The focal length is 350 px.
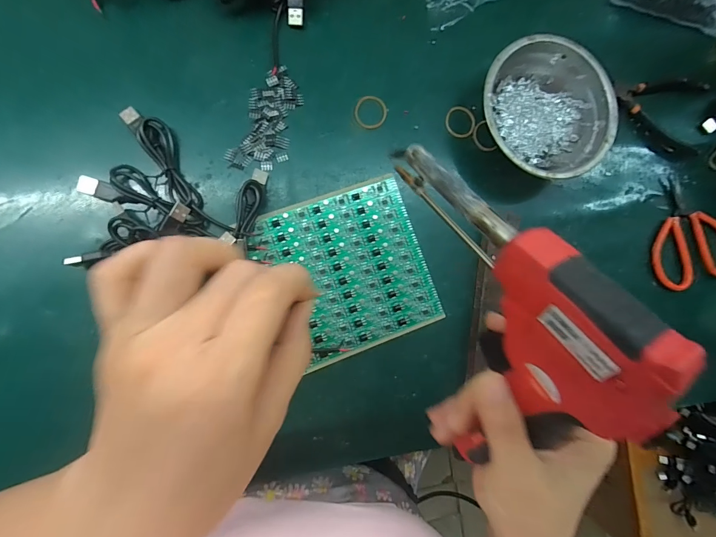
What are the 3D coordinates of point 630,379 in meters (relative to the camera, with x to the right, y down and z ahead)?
(0.101, 0.041, 0.130)

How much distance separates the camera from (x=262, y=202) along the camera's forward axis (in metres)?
0.306

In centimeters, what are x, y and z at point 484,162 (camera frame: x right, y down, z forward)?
(12.4, -10.3, 34.3)

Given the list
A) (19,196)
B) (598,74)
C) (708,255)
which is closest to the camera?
(19,196)

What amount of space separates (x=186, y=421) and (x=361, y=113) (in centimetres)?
29.2

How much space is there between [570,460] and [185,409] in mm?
184

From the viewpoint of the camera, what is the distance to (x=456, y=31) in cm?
34.2

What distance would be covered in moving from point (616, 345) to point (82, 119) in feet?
1.252

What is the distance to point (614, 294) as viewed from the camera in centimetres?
14.0

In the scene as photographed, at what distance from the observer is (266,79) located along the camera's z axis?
310 mm

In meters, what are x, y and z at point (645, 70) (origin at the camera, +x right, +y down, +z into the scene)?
(0.298, -0.205, 0.364)

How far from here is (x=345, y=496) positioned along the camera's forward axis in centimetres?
29.9

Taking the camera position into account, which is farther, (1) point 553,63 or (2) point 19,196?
(1) point 553,63

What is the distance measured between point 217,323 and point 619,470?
89.7cm

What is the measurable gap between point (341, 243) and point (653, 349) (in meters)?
0.231

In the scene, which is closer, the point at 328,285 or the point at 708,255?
the point at 328,285

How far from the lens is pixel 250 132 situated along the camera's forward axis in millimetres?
307

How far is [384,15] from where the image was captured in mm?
327

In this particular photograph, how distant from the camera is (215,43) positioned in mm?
314

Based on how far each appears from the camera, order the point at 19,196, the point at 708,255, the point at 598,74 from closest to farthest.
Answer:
the point at 19,196 < the point at 598,74 < the point at 708,255

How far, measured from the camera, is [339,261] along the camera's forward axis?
0.315 metres

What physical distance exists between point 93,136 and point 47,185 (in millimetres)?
53
